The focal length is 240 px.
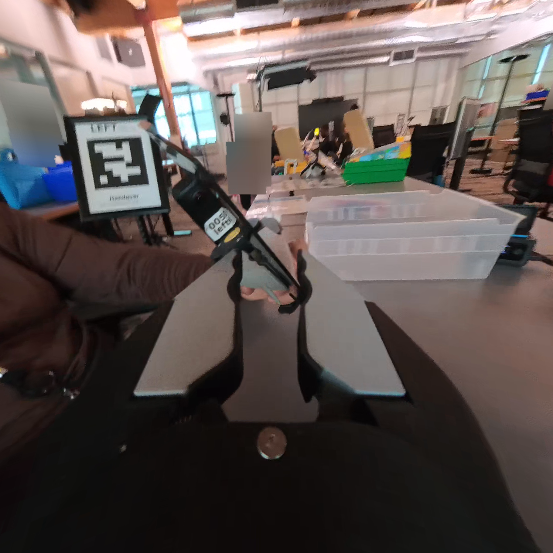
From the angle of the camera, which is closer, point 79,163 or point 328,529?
point 328,529

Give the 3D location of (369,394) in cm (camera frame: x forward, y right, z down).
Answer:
(6.4, 2.4, 3.0)

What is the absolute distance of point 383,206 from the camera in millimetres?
541

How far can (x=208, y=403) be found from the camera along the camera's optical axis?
60 mm

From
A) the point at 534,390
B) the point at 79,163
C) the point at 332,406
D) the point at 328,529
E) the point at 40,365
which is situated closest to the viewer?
the point at 328,529

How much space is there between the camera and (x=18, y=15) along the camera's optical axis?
3113 mm

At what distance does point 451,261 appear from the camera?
0.38 meters

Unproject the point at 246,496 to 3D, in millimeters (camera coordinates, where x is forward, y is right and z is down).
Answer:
(43, -5, 38)

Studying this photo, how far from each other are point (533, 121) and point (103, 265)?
9.454ft

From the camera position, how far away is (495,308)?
335 millimetres

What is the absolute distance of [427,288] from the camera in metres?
0.39

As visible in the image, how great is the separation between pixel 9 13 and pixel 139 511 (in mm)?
5677

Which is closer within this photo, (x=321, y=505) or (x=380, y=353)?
(x=321, y=505)

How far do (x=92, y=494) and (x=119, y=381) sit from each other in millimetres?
26

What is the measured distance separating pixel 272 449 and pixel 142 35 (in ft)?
22.96

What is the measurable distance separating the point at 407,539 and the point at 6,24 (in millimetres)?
5577

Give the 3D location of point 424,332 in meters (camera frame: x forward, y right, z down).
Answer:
(0.305, 0.181, 0.067)

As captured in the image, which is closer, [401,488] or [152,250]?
[401,488]

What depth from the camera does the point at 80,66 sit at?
13.178 ft

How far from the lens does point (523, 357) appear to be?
0.867 ft

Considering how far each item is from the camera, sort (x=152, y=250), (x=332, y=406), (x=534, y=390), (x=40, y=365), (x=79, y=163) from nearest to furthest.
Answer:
(x=332, y=406), (x=534, y=390), (x=40, y=365), (x=152, y=250), (x=79, y=163)

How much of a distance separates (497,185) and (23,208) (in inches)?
230.20

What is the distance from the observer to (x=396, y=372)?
0.227ft
